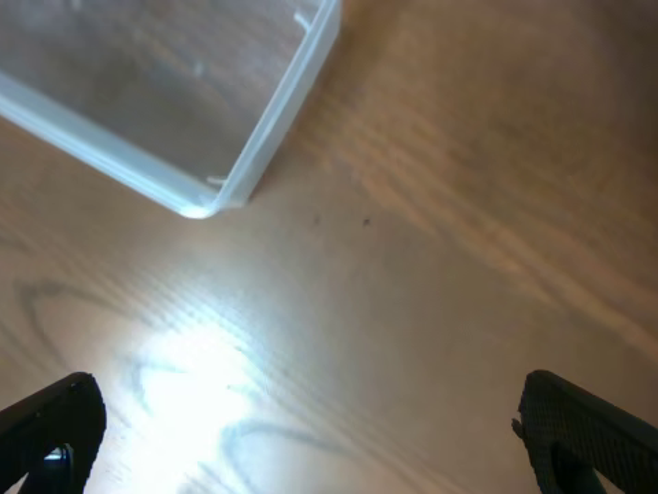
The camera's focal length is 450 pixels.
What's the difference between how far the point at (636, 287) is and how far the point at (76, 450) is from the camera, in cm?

25.4

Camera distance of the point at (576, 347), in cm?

34.0

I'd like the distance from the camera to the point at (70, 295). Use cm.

35.9

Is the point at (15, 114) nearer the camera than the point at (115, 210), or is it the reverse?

point at (15, 114)

